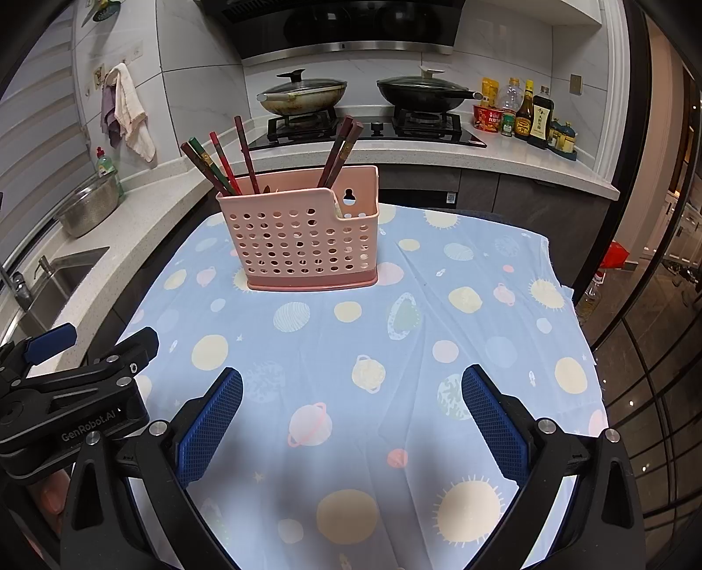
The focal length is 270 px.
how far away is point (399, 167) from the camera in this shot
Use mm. 658 millimetres
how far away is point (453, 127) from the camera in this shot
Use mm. 746 millimetres
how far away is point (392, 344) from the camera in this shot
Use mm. 297 millimetres
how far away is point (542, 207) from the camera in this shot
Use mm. 677 millimetres
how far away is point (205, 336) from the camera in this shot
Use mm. 312 millimetres
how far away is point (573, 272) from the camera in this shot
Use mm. 844 millimetres
